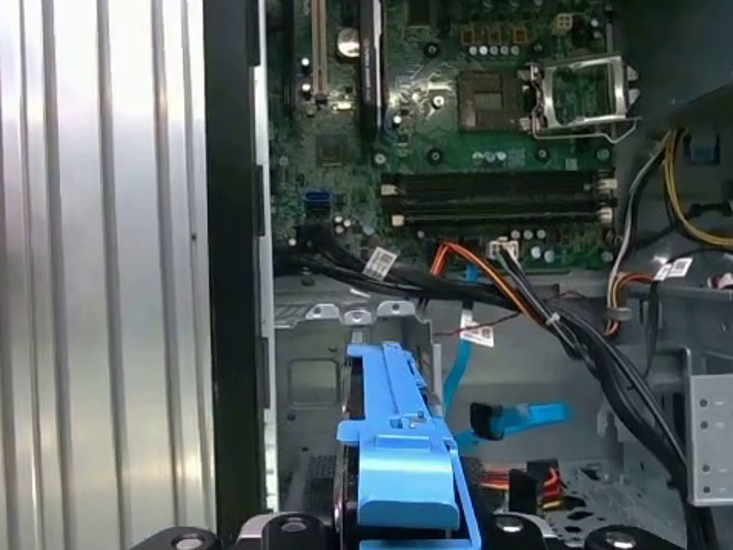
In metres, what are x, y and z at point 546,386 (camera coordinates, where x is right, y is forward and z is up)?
(0.130, 0.447, -0.080)

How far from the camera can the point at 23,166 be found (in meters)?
0.429

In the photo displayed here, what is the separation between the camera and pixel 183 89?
1.428 feet

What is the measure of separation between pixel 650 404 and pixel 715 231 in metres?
0.172

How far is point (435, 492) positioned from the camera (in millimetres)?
110

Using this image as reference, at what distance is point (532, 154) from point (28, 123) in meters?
0.361

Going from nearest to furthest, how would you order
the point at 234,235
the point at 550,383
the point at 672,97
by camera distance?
the point at 234,235
the point at 672,97
the point at 550,383

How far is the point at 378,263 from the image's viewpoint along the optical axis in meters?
0.353

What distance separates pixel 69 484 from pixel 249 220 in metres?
0.296

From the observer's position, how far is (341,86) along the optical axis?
1.369ft

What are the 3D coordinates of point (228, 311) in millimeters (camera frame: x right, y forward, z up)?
(-60, 263, -15)

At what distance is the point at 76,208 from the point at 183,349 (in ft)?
0.420

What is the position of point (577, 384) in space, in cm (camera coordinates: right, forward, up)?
(15.2, 44.8, -7.9)

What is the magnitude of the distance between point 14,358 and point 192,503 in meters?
0.165

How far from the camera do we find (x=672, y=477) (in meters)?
0.319

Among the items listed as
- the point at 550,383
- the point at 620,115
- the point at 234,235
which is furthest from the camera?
the point at 550,383

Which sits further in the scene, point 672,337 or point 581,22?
point 581,22

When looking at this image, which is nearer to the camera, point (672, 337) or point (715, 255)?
point (672, 337)

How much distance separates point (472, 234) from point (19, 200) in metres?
0.324

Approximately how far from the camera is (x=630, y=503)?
15.56 inches

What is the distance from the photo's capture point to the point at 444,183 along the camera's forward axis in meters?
0.415

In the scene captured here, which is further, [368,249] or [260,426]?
[368,249]

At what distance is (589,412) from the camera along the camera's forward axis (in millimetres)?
448
